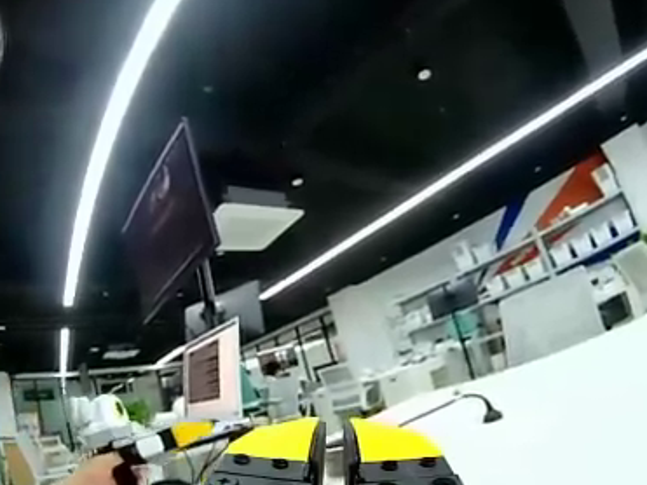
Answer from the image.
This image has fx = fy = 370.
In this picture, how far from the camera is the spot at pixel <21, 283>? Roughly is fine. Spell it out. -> three hundred fifty-nine centimetres
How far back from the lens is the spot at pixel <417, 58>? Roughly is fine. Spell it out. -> two hundred sixty-seven centimetres
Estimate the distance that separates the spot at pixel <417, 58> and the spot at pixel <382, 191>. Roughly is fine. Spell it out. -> one hundred ninety-four centimetres
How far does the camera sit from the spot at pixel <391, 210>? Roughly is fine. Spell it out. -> four hundred thirty-nine centimetres
